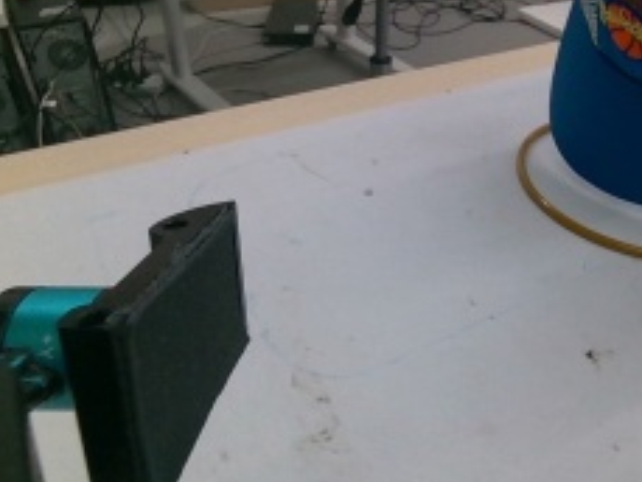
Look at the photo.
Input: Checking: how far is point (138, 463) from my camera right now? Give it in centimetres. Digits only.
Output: 7.3
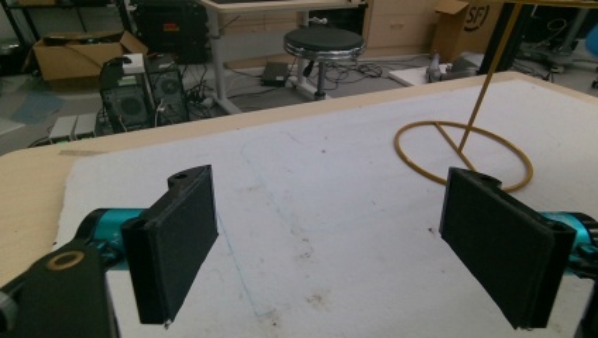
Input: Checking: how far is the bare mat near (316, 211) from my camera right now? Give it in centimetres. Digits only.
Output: 29.6
